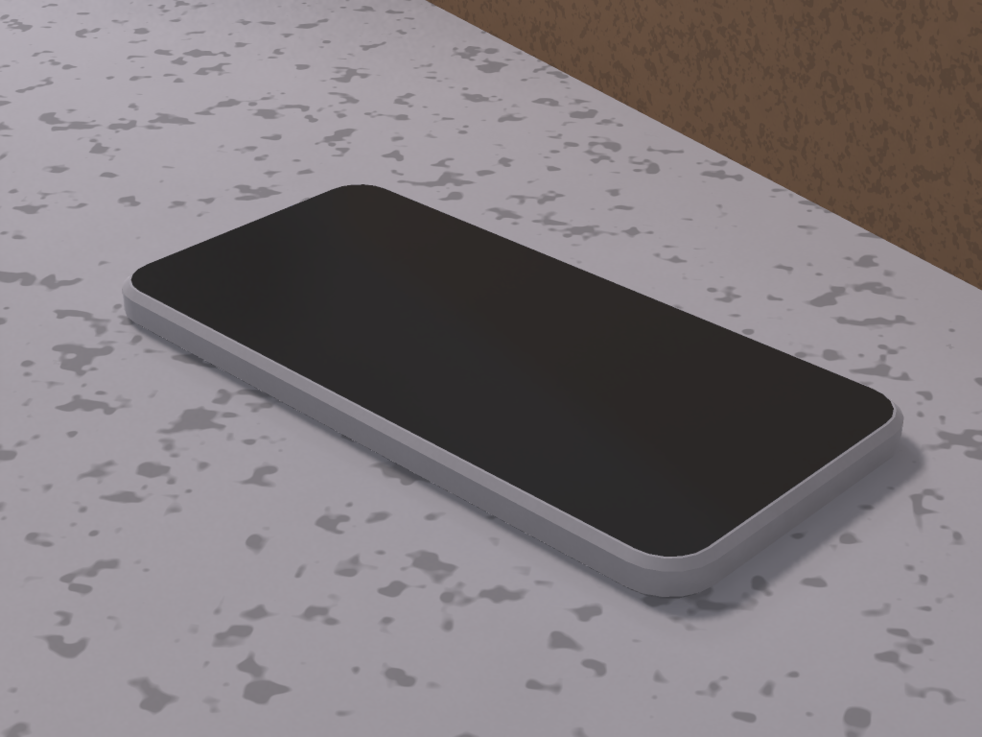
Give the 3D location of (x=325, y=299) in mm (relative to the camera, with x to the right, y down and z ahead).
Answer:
(-33, -14, 366)

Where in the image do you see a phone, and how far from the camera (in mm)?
[524, 383], 337 mm

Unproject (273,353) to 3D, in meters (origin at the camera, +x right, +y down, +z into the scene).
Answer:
(-0.042, -0.003, 0.347)

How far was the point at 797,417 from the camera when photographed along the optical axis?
32.6 centimetres

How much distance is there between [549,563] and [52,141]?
0.713ft

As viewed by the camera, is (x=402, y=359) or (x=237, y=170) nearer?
(x=402, y=359)

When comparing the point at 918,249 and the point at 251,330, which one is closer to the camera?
the point at 251,330

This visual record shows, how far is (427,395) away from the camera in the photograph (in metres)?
0.333

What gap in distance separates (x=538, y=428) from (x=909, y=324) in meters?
0.095

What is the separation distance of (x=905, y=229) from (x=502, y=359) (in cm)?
11.1

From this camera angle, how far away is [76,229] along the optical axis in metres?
0.414

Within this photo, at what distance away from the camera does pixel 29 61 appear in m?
0.508

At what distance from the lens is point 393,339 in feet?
1.154

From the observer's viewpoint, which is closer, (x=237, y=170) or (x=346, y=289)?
(x=346, y=289)

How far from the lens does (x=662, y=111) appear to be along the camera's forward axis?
467 mm

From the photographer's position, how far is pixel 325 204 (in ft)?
1.331

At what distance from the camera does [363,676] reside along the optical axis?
0.277 m

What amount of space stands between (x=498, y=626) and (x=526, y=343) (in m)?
0.078
